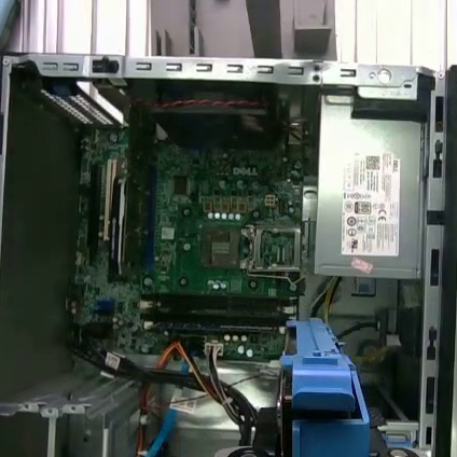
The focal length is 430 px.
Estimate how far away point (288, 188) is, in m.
0.460
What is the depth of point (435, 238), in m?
0.308
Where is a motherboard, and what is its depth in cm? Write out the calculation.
Pixel: (191, 252)
Endpoints: (78, 234), (305, 254)
Size in pixels = √((305 - 78)² + (254 - 234)²) = 228 px
Actual size ≈ 24.7 cm
Distance = focal length × actual size / size in pixels = 430 × 24.7 / 228 = 46.6 cm
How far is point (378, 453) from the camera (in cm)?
11.9
